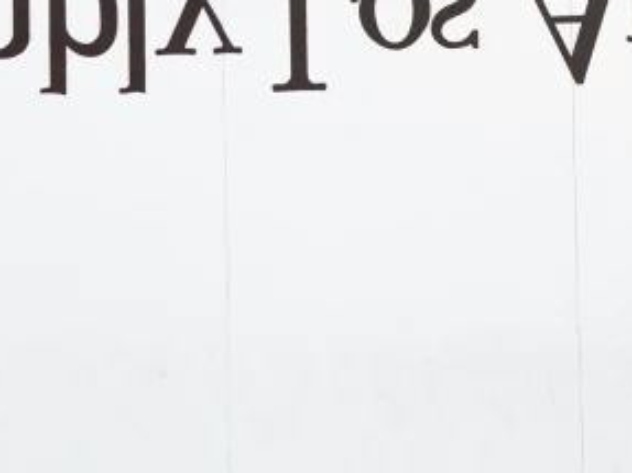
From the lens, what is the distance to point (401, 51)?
36.2 ft

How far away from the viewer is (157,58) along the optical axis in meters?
11.1

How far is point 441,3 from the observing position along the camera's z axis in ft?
36.3

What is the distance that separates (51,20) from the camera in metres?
11.1

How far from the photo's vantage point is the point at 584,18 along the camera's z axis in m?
11.0

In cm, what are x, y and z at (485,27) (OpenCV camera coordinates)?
(110, -135, 1103)

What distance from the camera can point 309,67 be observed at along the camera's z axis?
36.2ft

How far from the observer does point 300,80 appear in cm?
1103

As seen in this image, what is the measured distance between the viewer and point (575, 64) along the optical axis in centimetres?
1096

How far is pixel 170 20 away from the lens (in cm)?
1112
